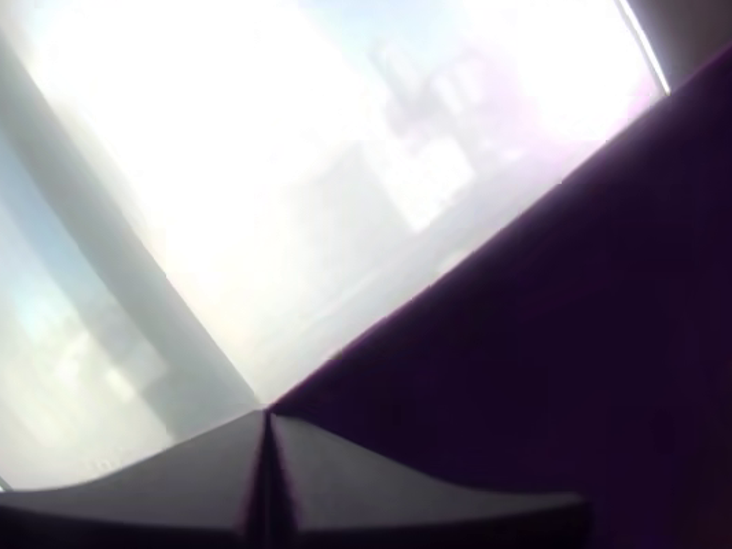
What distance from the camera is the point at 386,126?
0.830m

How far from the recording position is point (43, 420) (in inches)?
27.97

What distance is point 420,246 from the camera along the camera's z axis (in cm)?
87.5

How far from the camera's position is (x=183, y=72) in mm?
717

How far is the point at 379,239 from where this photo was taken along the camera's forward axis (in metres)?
0.850

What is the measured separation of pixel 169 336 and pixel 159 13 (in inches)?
23.08

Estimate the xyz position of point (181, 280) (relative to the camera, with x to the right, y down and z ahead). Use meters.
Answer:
(-0.309, 0.009, 0.757)

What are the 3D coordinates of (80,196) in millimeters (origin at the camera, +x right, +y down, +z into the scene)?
(-477, -140, 692)

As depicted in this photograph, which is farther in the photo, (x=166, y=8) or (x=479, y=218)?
(x=479, y=218)

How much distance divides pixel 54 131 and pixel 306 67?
1.509ft

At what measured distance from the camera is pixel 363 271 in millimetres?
848

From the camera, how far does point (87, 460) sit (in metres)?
0.742

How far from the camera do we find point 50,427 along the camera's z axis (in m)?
0.715

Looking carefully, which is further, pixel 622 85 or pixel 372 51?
pixel 622 85

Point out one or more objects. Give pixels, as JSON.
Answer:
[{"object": "t-shirt", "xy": [588, 319]}]

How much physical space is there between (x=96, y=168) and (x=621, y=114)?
1.148 meters

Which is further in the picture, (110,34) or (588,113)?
(588,113)

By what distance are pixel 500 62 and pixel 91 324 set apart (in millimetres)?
939
